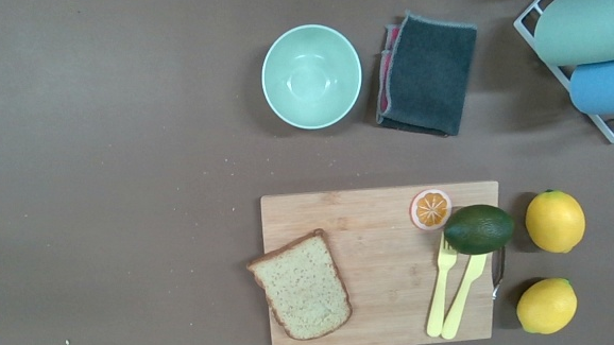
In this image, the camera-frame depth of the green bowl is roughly 52 centimetres.
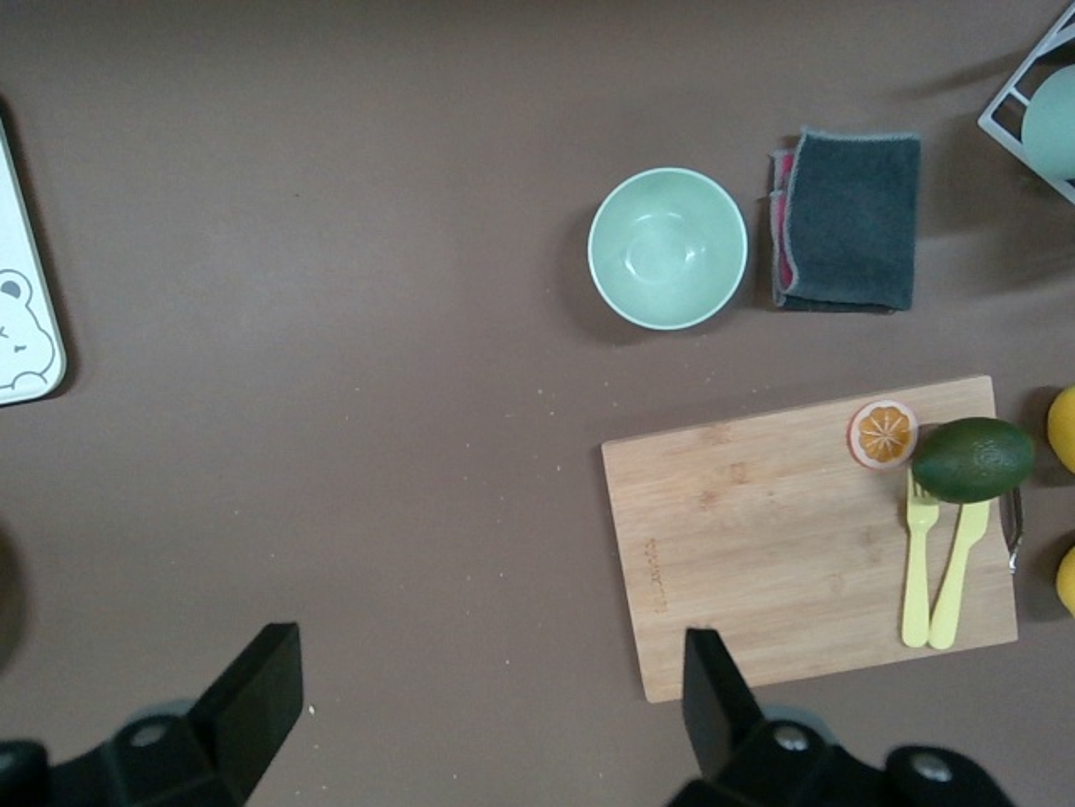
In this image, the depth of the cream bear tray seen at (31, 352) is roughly 56 centimetres.
